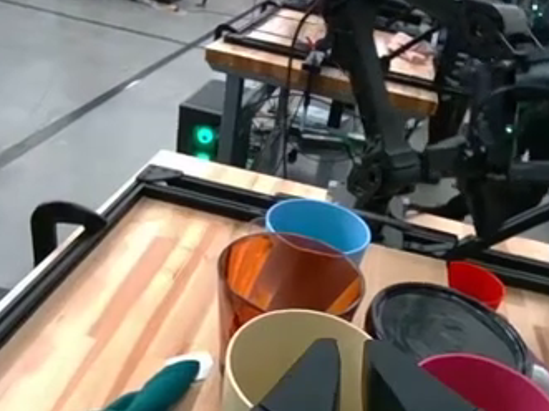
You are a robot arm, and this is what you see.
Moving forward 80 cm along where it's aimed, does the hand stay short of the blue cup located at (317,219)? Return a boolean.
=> false
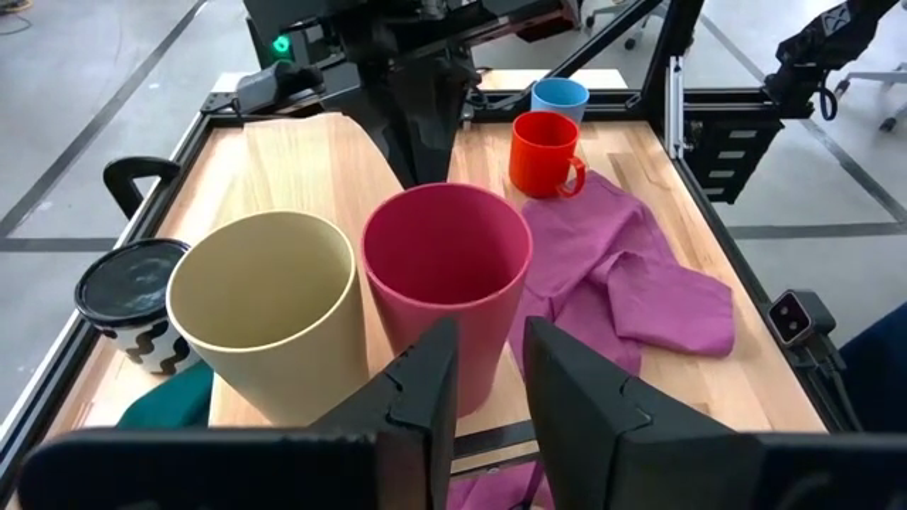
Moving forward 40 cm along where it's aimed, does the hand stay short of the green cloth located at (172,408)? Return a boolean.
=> false
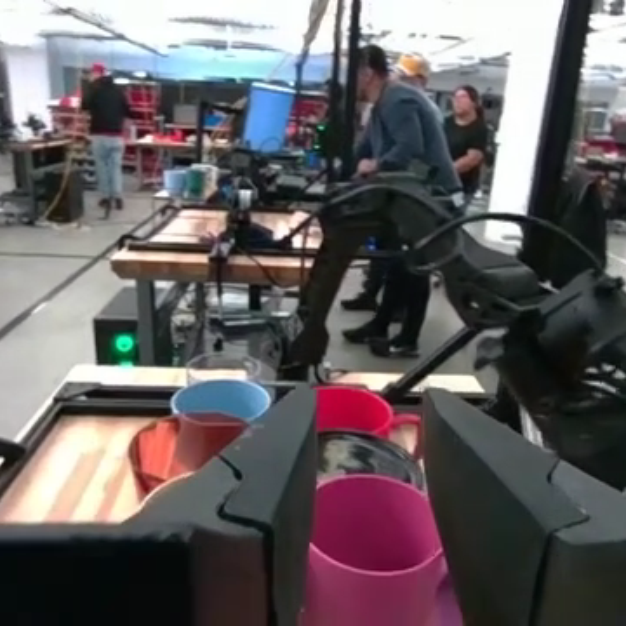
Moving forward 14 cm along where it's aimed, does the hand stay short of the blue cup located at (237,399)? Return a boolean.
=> true
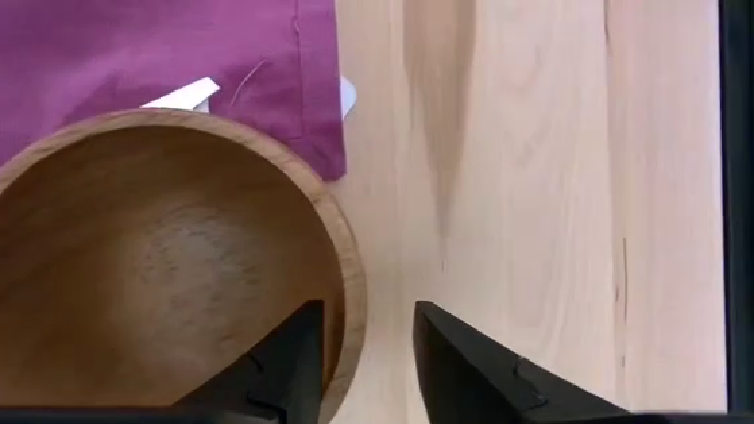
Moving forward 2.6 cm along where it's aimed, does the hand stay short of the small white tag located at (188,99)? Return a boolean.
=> true
